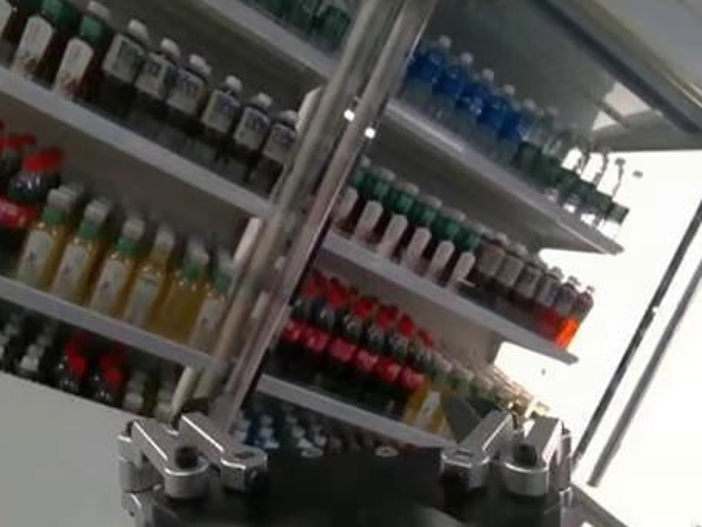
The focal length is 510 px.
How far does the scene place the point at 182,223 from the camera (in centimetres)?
136.2

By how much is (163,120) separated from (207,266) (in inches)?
12.76

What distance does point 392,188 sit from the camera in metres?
1.271

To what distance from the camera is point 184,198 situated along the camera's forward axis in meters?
1.331

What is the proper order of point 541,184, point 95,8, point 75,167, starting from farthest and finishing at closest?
1. point 541,184
2. point 75,167
3. point 95,8

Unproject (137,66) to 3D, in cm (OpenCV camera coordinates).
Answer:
(-43.1, -39.7, 100.6)

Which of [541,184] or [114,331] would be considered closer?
[114,331]

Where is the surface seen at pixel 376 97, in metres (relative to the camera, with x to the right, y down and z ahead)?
(0.049, -0.329, 1.036)

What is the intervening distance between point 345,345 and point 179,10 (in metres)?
0.873

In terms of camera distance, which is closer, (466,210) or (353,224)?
(353,224)

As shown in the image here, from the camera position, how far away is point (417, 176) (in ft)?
4.941

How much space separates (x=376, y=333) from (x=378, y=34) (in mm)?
677

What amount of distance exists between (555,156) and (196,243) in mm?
987

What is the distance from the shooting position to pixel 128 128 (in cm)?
100.7

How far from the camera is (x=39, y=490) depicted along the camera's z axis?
0.366 m

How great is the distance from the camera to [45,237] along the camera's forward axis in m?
0.944

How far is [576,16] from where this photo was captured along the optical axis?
1.320m

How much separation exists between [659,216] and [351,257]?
4.538 ft

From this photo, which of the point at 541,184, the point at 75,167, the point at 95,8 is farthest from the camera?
the point at 541,184

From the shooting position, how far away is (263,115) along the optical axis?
3.661 feet

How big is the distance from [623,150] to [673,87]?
1.340ft

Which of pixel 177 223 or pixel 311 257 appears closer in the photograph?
pixel 311 257

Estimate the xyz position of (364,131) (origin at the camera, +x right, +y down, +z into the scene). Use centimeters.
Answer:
(2.4, -26.3, 103.8)
